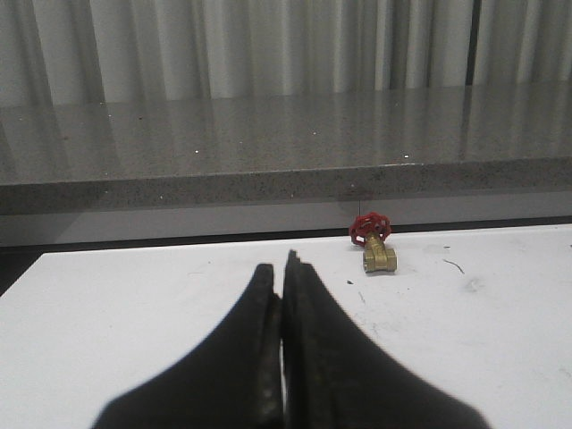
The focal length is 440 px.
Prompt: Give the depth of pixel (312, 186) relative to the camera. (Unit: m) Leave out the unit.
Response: 0.562

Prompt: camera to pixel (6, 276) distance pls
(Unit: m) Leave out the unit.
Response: 0.528

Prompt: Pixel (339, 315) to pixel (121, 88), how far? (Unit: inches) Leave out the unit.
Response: 46.0

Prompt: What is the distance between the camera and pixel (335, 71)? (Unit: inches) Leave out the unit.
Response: 44.6

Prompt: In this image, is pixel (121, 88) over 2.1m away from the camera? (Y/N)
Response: N

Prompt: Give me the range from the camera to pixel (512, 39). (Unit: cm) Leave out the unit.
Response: 114.1

